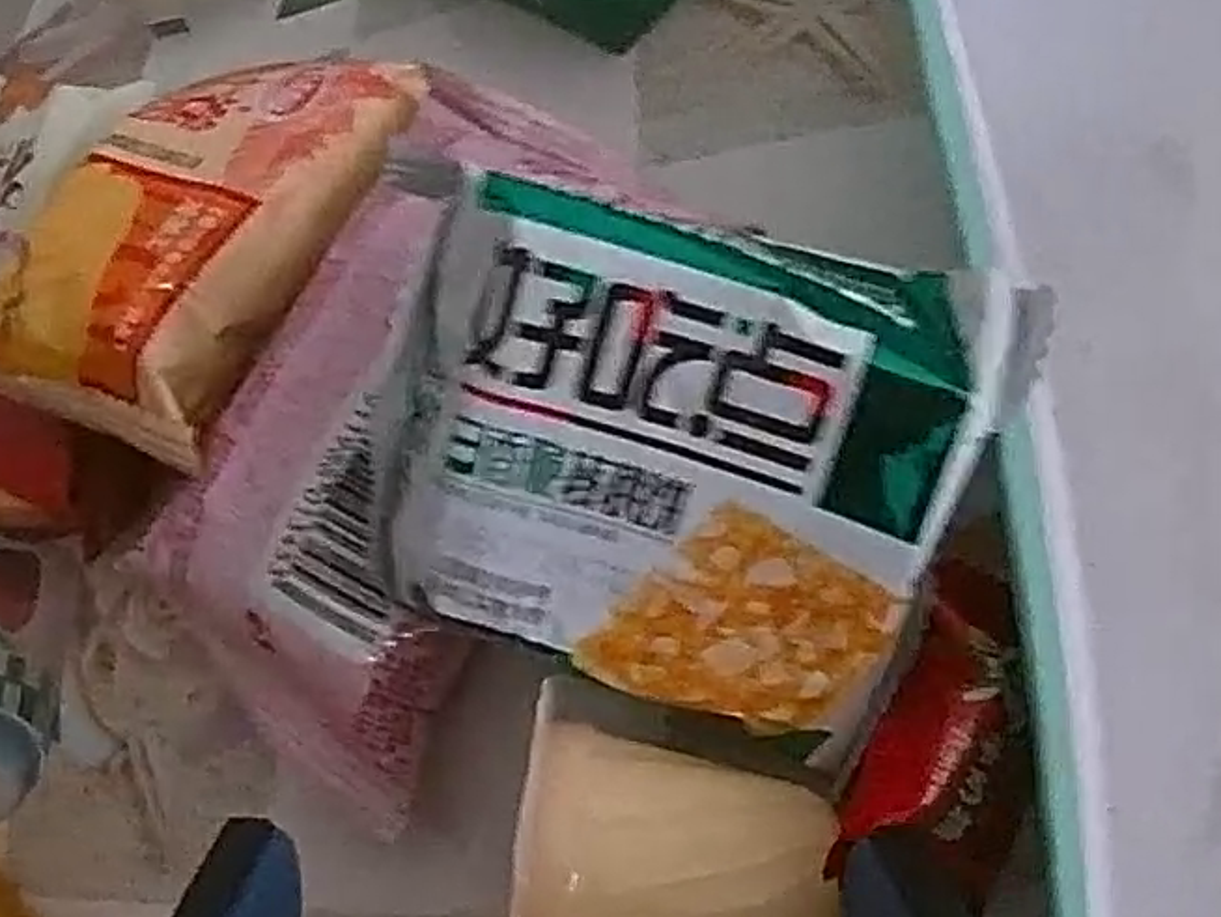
> How wide is the green packet at 669,456, so I know how far to open the claw? Tell me briefly.
The green packet at 669,456: about 6.4 centimetres.
> What is the depth value of the green packet at 669,456? Tell me briefly.
About 12.2 centimetres from the camera.
> Tell me the distance between the pink packet at 264,540 and the green packet at 669,456. Tell me briefly.
6.3 centimetres
